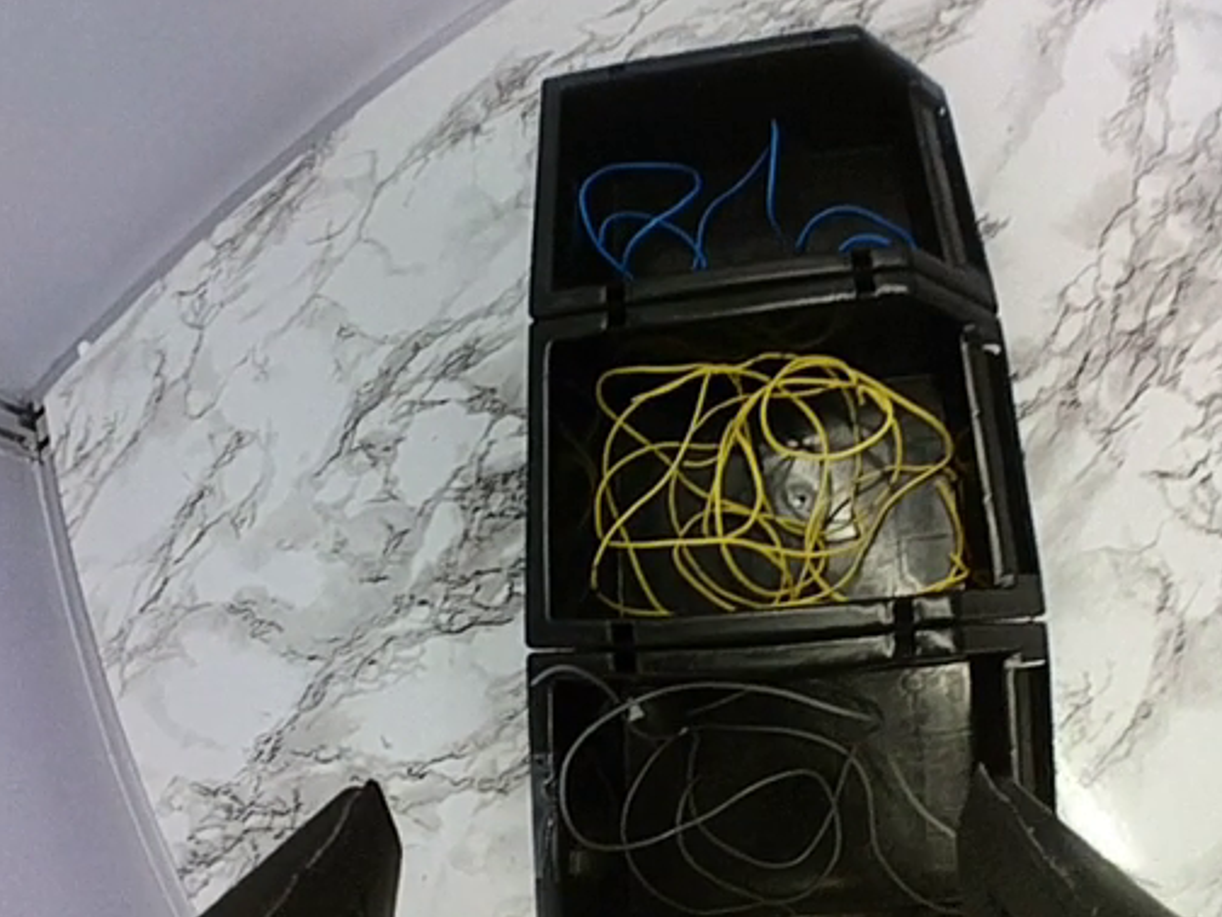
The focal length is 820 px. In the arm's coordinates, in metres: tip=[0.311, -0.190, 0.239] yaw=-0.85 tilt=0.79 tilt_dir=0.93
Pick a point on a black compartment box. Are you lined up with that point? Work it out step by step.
Black compartment box: at (711, 758)
Spot straight below the gripper: (802, 730)
Error right in the image ≈ -0.037 m
Error up in the image ≈ -0.010 m
Image right, in the arm's axes = (cos(yaw), sin(yaw)) = (cos(-0.85), sin(-0.85)) = (0.660, -0.751)
Image up, in the arm's axes = (-sin(yaw), cos(yaw)) = (0.751, 0.660)
Move = error right × image right + error up × image up = -0.037 × (0.660, -0.751) + (-0.010) × (0.751, 0.660) = (-0.032, 0.021) m
New position = tip + move = (0.311, -0.190) + (-0.032, 0.021) = (0.279, -0.169) m
Distance to move = √((-0.032)² + 0.021²) = 0.038 m
Lined up (within 0.02 m)? 0.038 ≥ 0.02, so no
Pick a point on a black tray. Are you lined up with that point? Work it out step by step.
Black tray: at (910, 333)
Spot straight below the gripper: (802, 730)
Error right in the image ≈ 0.052 m
Error up in the image ≈ 0.145 m
Image right, in the arm's axes = (cos(yaw), sin(yaw)) = (cos(-0.85), sin(-0.85)) = (0.660, -0.751)
Image up, in the arm's axes = (-sin(yaw), cos(yaw)) = (0.751, 0.660)
Move = error right × image right + error up × image up = 0.052 × (0.660, -0.751) + 0.145 × (0.751, 0.660) = (0.143, 0.057) m
New position = tip + move = (0.311, -0.190) + (0.143, 0.057) = (0.454, -0.133) m
Distance to move = √(0.143² + 0.057²) = 0.154 m
Lined up (within 0.02 m)? 0.154 ≥ 0.02, so no
